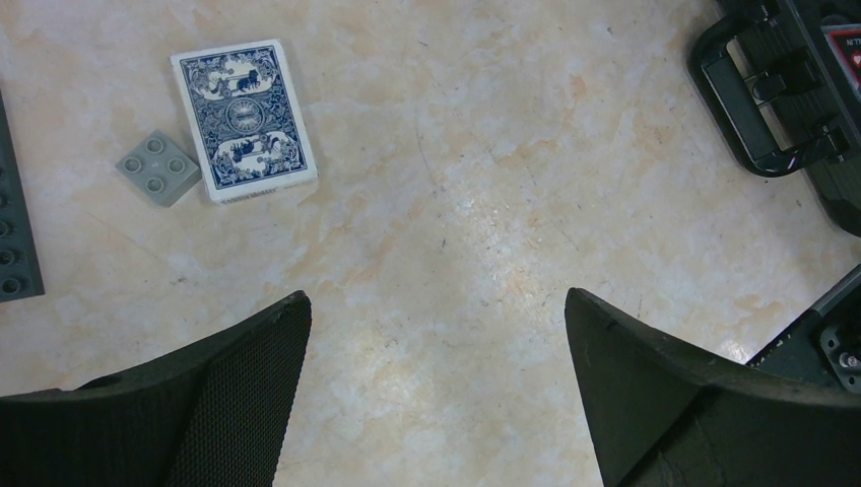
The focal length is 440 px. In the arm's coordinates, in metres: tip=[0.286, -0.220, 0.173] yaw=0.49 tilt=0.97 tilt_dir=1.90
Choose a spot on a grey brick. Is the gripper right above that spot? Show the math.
Grey brick: at (157, 167)
Spot straight below the gripper: (385, 290)
Error right in the picture ≈ -0.136 m
Error up in the picture ≈ 0.072 m
Picture right, in the arm's axes = (cos(yaw), sin(yaw)) = (cos(0.49), sin(0.49)) = (0.882, 0.471)
Picture up, in the arm's axes = (-sin(yaw), cos(yaw)) = (-0.471, 0.882)
Move = error right × picture right + error up × picture up = -0.136 × (0.882, 0.471) + 0.072 × (-0.471, 0.882) = (-0.154, -0.001) m
New position = tip + move = (0.286, -0.220) + (-0.154, -0.001) = (0.132, -0.221) m
Length of the move = √((-0.154)² + (-0.001)²) = 0.154 m
Lined up (within 0.02 m)? 0.154 ≥ 0.02, so no
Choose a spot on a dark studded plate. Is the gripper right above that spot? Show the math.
Dark studded plate: at (14, 217)
Spot straight below the gripper: (385, 290)
Error right in the picture ≈ -0.211 m
Error up in the picture ≈ 0.042 m
Picture right, in the arm's axes = (cos(yaw), sin(yaw)) = (cos(0.49), sin(0.49)) = (0.882, 0.471)
Picture up, in the arm's axes = (-sin(yaw), cos(yaw)) = (-0.471, 0.882)
Move = error right × picture right + error up × picture up = -0.211 × (0.882, 0.471) + 0.042 × (-0.471, 0.882) = (-0.206, -0.062) m
New position = tip + move = (0.286, -0.220) + (-0.206, -0.062) = (0.080, -0.282) m
Length of the move = √((-0.206)² + (-0.062)²) = 0.215 m
Lined up (within 0.02 m)? 0.215 ≥ 0.02, so no
